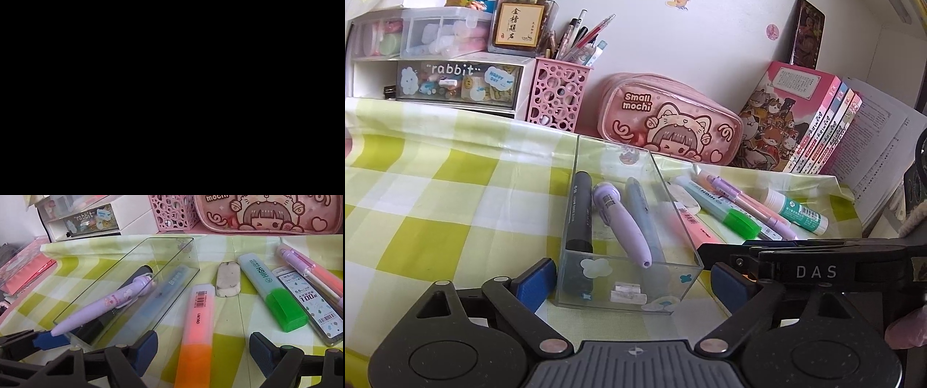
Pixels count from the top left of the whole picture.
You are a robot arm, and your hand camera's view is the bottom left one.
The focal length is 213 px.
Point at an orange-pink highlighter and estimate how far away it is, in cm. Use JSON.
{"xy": [196, 330], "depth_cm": 16.9}
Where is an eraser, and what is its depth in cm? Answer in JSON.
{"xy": [228, 280], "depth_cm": 22.1}
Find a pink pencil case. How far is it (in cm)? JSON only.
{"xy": [269, 199], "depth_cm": 26.8}
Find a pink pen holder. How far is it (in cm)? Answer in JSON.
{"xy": [172, 205], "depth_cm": 35.5}
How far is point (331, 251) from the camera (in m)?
0.22
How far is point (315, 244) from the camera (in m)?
0.23
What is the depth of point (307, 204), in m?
0.25
